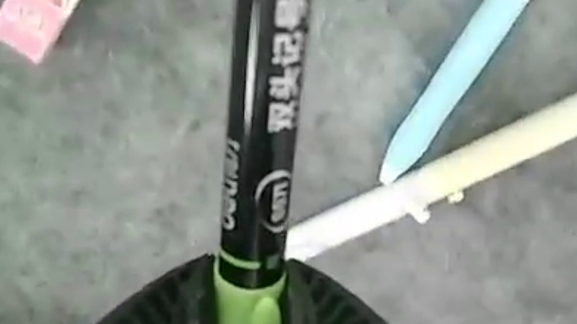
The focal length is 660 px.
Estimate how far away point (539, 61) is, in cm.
20.8
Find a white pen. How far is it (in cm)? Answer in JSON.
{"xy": [502, 146], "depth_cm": 21.5}
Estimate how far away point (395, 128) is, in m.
0.216
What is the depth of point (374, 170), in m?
0.222
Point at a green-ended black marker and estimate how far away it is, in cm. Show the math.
Position in the image: (261, 87)
Endpoints: (227, 131), (296, 138)
Size in the image = √((296 - 227)² + (138 - 131)²) = 69 px
Physical size ≈ 1.2 cm
Depth = focal length × physical size / size in the image = 660 × 1.2 / 69 = 11.5 cm
